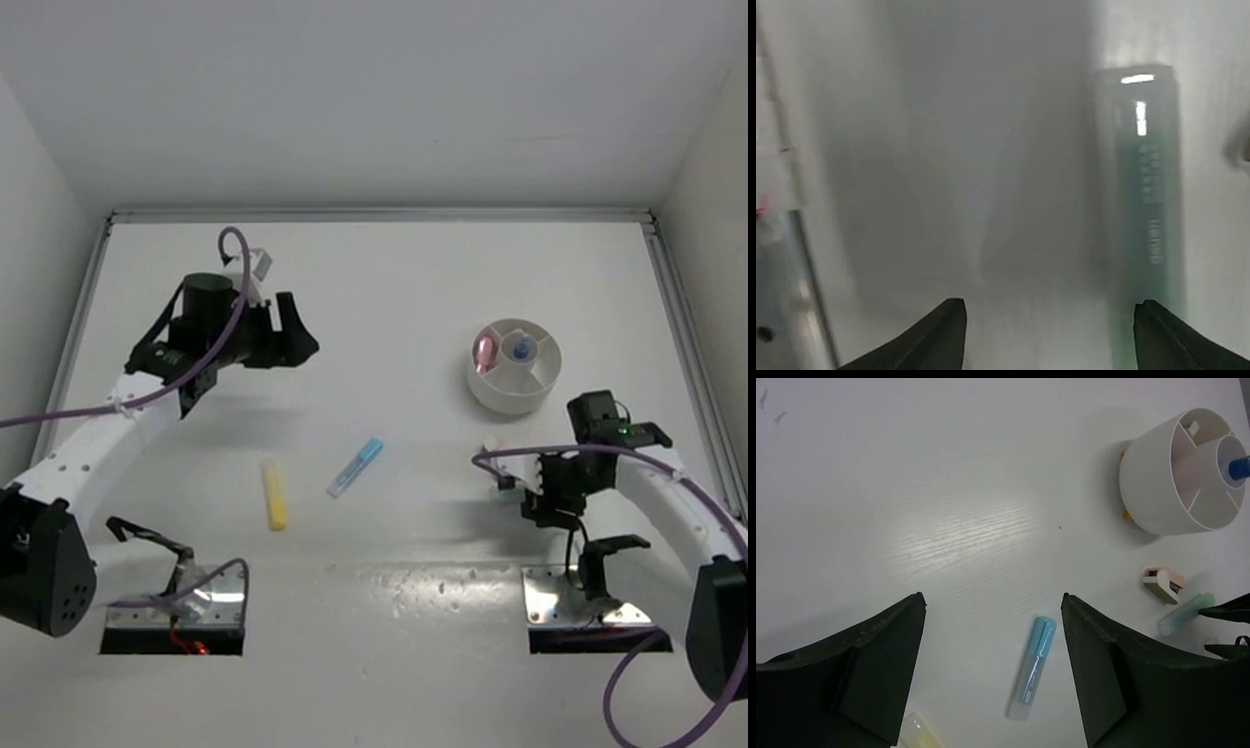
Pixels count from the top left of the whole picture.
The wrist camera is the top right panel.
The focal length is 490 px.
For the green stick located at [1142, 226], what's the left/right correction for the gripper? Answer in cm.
right: 3.0 centimeters
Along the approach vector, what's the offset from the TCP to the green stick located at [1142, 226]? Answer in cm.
2.5 centimeters
